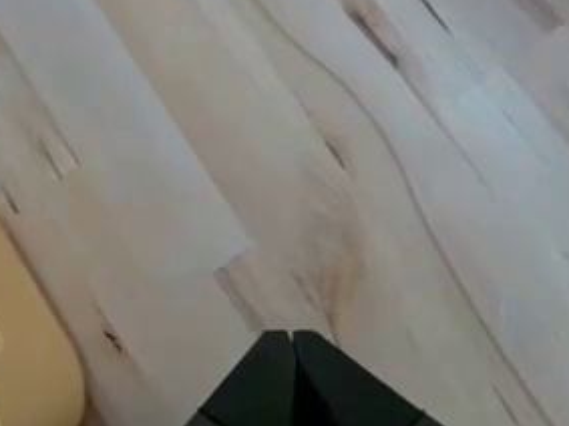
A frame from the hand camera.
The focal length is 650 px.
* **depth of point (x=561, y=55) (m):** 0.231
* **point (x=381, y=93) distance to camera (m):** 0.244
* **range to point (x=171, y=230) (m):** 0.261
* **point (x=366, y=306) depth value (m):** 0.243
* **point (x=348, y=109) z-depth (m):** 0.247
